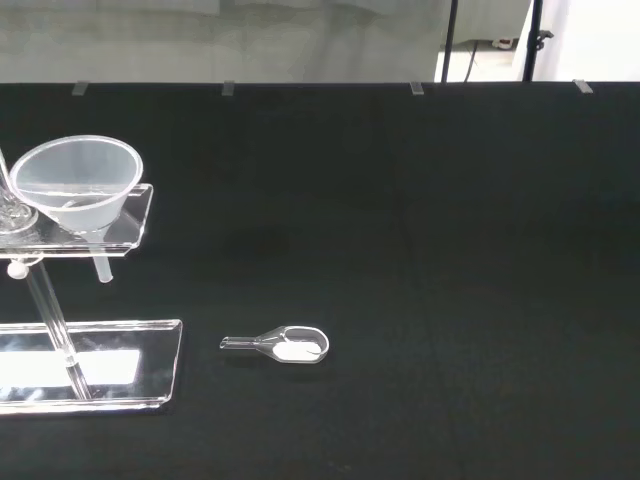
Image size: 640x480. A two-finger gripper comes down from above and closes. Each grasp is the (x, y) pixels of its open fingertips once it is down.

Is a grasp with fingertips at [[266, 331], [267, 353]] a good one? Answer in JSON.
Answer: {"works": true}

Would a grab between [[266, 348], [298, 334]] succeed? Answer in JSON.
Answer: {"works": false, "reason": "finger_hits_object"}

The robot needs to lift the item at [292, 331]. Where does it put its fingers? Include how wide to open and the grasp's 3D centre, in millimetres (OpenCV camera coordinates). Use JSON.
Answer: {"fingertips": [[252, 338], [339, 344]], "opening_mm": 86, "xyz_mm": [-27, 100, 604]}

